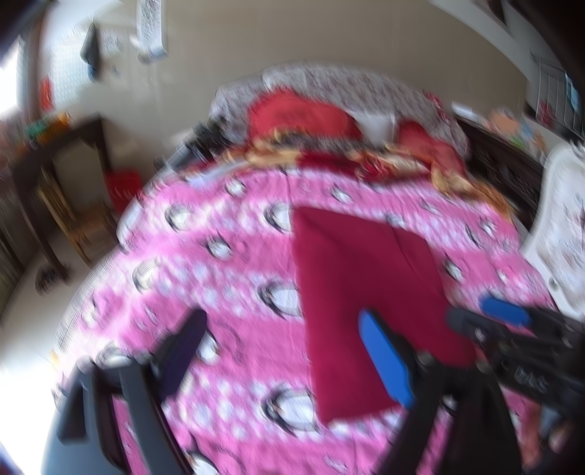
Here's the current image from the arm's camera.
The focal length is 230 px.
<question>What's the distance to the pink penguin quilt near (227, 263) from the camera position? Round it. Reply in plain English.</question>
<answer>29 centimeters or so.</answer>
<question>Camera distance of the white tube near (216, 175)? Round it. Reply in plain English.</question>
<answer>43 centimeters, roughly.</answer>
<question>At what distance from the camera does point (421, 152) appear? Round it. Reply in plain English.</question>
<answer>Around 77 centimeters.</answer>
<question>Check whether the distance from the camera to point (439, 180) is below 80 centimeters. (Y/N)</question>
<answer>Y.</answer>
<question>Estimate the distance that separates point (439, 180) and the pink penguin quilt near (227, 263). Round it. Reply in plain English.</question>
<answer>Looks like 55 centimeters.</answer>
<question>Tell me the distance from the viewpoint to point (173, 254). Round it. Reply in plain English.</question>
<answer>Looks like 29 centimeters.</answer>
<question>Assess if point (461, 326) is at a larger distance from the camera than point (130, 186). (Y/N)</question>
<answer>N.</answer>
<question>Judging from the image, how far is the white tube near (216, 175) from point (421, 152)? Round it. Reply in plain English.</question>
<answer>About 86 centimeters, straight-line.</answer>
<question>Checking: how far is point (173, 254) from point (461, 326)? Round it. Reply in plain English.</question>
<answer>Somewhere around 33 centimeters.</answer>
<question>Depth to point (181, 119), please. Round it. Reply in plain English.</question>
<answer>Estimated at 110 centimeters.</answer>
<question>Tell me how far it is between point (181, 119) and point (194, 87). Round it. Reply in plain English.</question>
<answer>They're about 22 centimeters apart.</answer>
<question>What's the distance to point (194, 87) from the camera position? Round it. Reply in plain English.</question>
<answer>Roughly 98 centimeters.</answer>
